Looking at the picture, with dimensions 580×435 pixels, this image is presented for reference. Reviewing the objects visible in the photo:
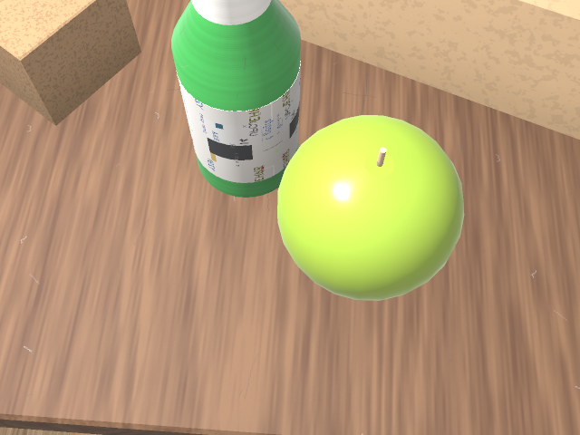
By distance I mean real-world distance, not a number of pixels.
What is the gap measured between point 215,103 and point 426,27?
127mm

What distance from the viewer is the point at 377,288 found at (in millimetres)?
267

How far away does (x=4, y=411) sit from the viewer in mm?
287

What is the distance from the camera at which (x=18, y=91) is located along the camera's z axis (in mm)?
351

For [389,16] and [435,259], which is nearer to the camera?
[435,259]

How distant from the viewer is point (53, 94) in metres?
0.336

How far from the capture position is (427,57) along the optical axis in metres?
0.348

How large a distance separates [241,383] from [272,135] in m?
0.110

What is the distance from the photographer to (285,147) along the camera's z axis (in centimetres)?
30.8

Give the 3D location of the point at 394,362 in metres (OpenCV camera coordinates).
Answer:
(0.047, 0.065, 0.297)

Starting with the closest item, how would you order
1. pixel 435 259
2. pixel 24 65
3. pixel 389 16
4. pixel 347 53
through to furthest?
pixel 435 259 → pixel 24 65 → pixel 389 16 → pixel 347 53

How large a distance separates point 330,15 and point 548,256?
0.545ft

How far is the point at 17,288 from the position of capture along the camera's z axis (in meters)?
0.312

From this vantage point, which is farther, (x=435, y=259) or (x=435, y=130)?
(x=435, y=130)

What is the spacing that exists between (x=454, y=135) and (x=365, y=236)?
125 millimetres

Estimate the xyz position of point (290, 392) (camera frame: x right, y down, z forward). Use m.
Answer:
(0.000, 0.077, 0.291)

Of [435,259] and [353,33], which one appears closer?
[435,259]

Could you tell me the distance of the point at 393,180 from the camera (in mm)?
254

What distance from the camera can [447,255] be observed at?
27.2 cm

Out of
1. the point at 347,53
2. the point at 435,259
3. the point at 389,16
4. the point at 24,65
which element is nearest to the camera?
the point at 435,259

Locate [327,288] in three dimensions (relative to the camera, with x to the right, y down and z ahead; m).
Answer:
(0.016, 0.030, 0.281)

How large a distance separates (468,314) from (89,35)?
228 mm

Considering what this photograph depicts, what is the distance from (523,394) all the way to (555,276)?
60 mm
